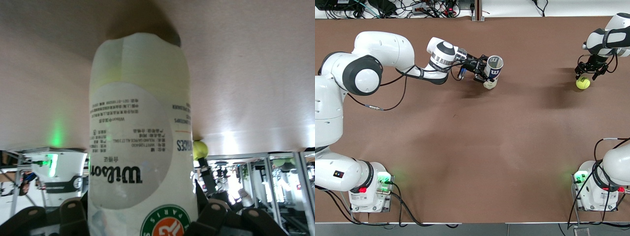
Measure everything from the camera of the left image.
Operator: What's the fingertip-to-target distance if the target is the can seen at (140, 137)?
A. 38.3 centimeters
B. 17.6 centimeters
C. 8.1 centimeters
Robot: C
